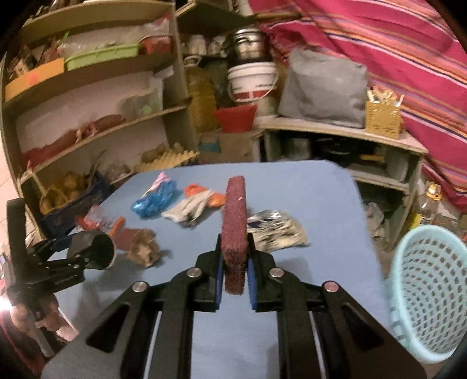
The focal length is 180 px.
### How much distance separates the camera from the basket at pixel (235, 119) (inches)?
31.8 in

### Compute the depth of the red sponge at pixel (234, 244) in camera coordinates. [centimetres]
8.8 cm

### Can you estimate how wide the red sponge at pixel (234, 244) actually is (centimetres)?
1.3 cm

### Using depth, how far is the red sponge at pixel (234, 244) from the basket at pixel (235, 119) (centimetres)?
80.9 cm

